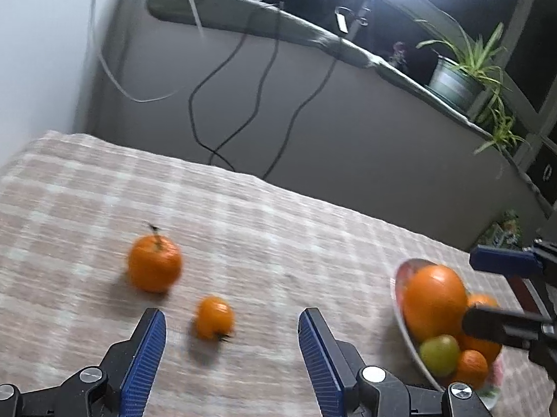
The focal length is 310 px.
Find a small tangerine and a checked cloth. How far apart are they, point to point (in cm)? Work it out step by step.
Small tangerine: at (214, 317), depth ≈ 18.1 cm
Checked cloth: at (47, 223), depth ≈ 20.4 cm
Difference in the image plane ≈ 14.1 cm
Depth difference = 20.4 - 18.1 = 2.3 cm
Distance = √(difference in the image plane² + depth difference²) = √(14.1² + 2.3²) = 14.3 cm
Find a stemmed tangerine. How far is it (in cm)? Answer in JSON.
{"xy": [154, 263], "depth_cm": 18.5}
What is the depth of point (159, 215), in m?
0.252
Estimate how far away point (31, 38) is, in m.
0.206
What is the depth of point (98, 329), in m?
0.165
